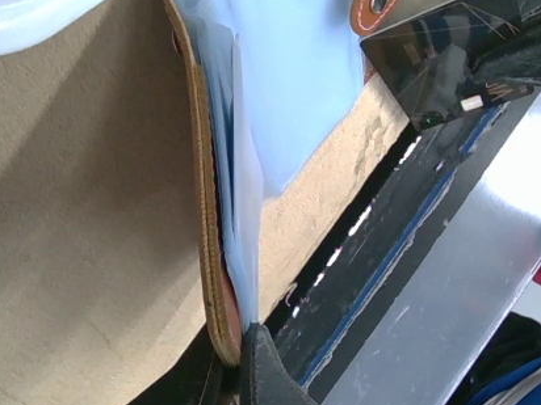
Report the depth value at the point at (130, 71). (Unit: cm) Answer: about 15.0 cm
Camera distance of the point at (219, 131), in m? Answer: about 0.117 m
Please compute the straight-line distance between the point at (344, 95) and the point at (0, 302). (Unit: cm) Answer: about 13.6 cm
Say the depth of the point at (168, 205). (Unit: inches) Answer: about 7.3 in
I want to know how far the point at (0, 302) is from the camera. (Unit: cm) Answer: about 15.2 cm
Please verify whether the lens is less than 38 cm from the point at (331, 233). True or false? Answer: true
